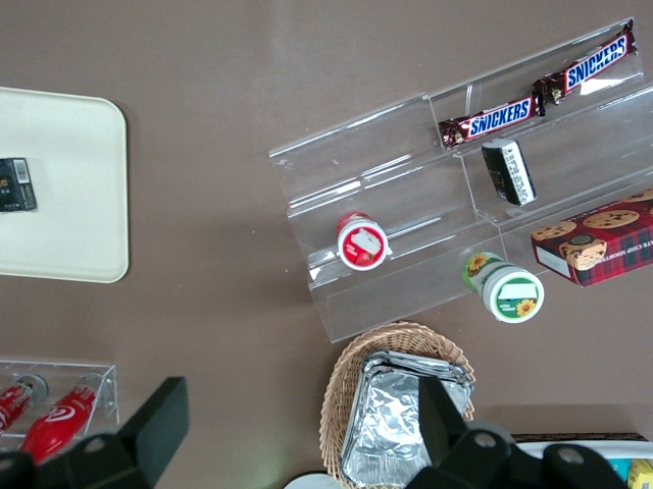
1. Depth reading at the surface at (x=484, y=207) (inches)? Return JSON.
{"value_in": 22.6}
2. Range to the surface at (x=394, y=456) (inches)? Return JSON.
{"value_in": 22.5}
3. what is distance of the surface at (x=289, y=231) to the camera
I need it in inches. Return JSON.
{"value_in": 22.8}
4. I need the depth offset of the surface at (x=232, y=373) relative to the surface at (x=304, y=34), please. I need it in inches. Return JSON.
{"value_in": 4.6}
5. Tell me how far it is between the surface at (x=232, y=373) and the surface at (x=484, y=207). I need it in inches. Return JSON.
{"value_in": 17.9}
